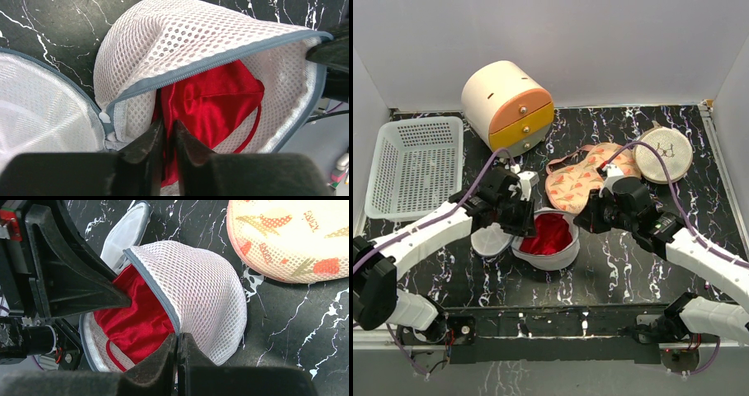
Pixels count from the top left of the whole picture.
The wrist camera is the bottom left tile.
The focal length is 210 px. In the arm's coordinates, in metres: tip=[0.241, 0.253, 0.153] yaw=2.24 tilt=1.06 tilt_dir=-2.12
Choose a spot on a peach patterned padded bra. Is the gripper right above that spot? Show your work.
Peach patterned padded bra: at (311, 239)
Where the gripper would land: (203, 335)
Error right in the image ≈ 0.088 m
Error up in the image ≈ 0.086 m
Image right, in the arm's axes = (cos(yaw), sin(yaw)) = (cos(2.24), sin(2.24)) = (-0.620, 0.784)
Image up, in the arm's axes = (-sin(yaw), cos(yaw)) = (-0.784, -0.620)
Move = error right × image right + error up × image up = 0.088 × (-0.620, 0.784) + 0.086 × (-0.784, -0.620) = (-0.122, 0.016) m
Goal = tip + move = (0.241, 0.253) + (-0.122, 0.016) = (0.119, 0.269) m
Length of the move = √((-0.122)² + 0.016²) = 0.123 m
Lined up (within 0.02 m)? 0.123 ≥ 0.02, so no
